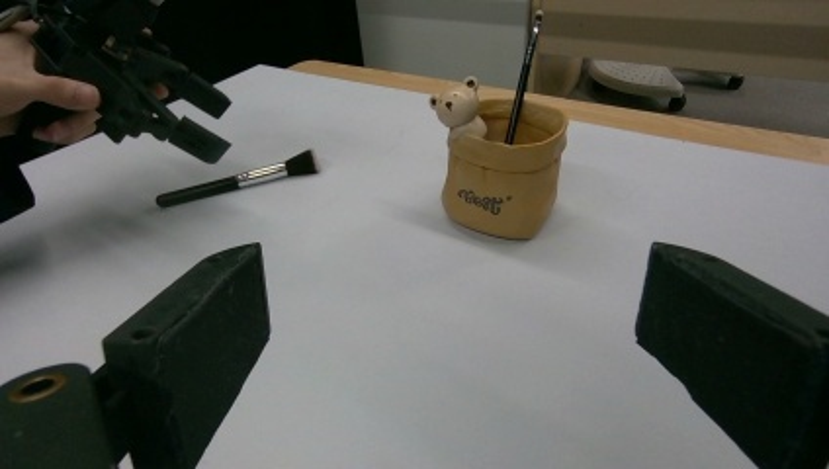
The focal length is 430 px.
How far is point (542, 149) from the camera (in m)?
0.255
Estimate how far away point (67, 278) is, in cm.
31.6
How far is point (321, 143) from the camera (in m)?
0.445
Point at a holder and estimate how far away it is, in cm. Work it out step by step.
Position in the image: (503, 180)
Opposite edges: (448, 157), (557, 178)
Size in the image = sqrt((557 - 448)^2 + (178 - 157)^2) = 111 px
Actual size ≈ 7.3 cm
Depth = focal length * actual size / size in the image = 430 * 7.3 / 111 = 28.3 cm
